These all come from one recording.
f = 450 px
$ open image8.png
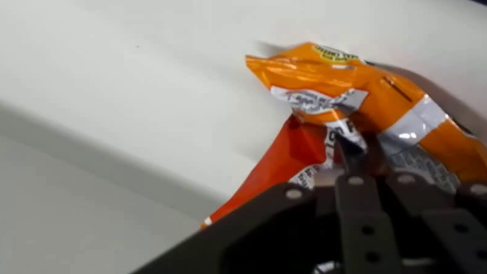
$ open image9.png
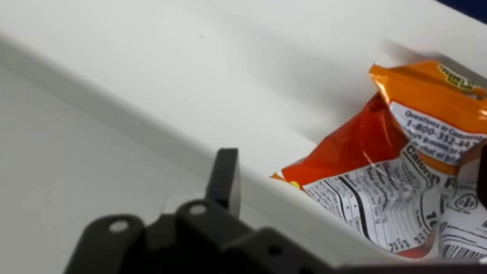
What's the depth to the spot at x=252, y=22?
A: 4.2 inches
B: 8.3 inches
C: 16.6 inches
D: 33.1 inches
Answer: B: 8.3 inches
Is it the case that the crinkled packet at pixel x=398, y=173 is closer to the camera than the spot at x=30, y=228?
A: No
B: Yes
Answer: B: Yes
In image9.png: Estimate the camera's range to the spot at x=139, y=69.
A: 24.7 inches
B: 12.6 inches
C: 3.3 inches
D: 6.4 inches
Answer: B: 12.6 inches
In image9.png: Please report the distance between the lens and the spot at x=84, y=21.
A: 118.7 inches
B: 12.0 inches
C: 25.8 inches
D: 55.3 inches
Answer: B: 12.0 inches
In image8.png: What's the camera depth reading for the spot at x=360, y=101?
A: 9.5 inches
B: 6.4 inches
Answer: B: 6.4 inches
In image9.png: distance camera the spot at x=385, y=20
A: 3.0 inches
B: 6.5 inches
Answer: B: 6.5 inches
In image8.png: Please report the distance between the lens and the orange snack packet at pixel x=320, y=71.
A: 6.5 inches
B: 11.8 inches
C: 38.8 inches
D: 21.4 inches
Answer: A: 6.5 inches
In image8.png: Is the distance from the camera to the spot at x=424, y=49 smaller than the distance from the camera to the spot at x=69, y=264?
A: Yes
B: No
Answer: A: Yes
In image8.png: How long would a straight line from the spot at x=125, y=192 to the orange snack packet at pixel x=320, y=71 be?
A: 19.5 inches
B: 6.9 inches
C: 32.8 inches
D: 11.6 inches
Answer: D: 11.6 inches
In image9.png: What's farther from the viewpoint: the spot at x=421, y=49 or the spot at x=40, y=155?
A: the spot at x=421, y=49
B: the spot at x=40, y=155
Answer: B: the spot at x=40, y=155
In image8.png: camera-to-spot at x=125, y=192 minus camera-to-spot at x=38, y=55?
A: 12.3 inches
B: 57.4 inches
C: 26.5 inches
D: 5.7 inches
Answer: D: 5.7 inches
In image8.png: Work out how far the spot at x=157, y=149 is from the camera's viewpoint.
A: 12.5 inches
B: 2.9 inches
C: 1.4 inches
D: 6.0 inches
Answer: A: 12.5 inches
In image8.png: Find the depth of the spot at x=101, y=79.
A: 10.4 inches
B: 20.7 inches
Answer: A: 10.4 inches
